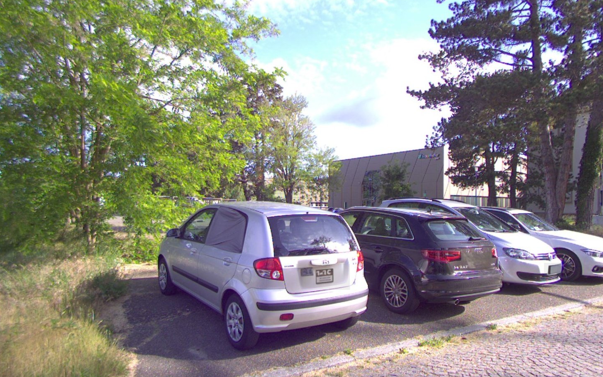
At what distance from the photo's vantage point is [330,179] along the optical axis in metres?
47.8

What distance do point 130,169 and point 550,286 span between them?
8.02 meters

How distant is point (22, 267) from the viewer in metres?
6.69

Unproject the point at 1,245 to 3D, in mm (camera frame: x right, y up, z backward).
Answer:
(-5943, -1078, -7823)

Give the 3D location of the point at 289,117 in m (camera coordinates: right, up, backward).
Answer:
(-1.58, 8.32, -50.43)

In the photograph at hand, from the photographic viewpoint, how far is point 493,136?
60.2 ft

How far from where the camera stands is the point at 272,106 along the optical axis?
35.8 ft

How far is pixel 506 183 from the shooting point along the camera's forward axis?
44029 millimetres

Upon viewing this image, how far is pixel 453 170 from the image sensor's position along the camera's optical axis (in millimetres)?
52347

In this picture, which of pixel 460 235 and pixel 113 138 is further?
pixel 113 138

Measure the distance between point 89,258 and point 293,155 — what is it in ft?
135

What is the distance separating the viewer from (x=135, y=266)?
26.7 feet

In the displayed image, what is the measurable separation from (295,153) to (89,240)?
130 ft

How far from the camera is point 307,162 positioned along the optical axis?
5109 centimetres

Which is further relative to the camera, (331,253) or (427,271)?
(427,271)

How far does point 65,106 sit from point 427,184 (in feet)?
199

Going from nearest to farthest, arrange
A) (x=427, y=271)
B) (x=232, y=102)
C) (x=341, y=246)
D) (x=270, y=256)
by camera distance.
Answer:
(x=270, y=256), (x=341, y=246), (x=427, y=271), (x=232, y=102)

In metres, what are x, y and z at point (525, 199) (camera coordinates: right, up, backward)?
(27.03, -1.25, -50.66)

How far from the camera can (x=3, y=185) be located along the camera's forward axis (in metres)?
6.10

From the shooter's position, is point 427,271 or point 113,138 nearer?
point 427,271

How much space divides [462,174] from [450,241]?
44.9m

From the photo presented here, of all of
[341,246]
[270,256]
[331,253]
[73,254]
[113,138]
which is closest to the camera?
[270,256]

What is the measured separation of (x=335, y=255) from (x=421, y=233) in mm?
1828
